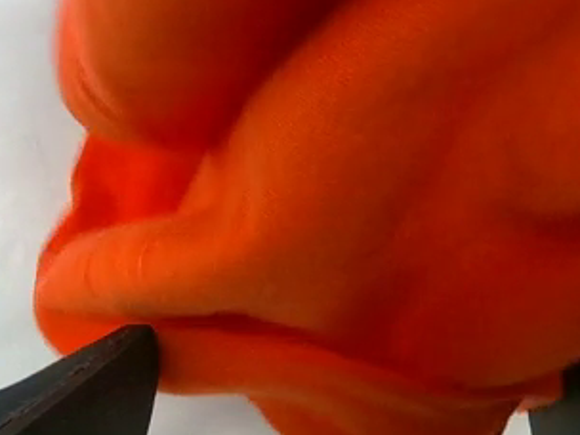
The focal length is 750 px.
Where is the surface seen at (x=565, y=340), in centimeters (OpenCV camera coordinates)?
(3.8, 1.7, 9.9)

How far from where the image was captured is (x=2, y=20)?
211mm

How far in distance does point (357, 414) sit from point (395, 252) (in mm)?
37

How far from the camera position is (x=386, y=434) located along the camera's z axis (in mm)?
126

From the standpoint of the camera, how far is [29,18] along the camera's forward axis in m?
0.212

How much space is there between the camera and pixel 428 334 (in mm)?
109

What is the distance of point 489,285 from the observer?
100 millimetres

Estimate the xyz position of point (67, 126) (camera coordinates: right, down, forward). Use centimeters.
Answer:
(-6.0, -2.4, 21.1)

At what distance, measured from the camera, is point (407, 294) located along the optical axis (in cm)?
10.7

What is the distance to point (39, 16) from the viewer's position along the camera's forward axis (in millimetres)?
213

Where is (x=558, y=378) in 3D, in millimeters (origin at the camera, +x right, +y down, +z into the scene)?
(42, 25, 112)

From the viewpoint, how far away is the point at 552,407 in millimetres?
119

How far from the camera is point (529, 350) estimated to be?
0.333ft

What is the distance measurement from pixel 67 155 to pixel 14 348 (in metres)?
0.053
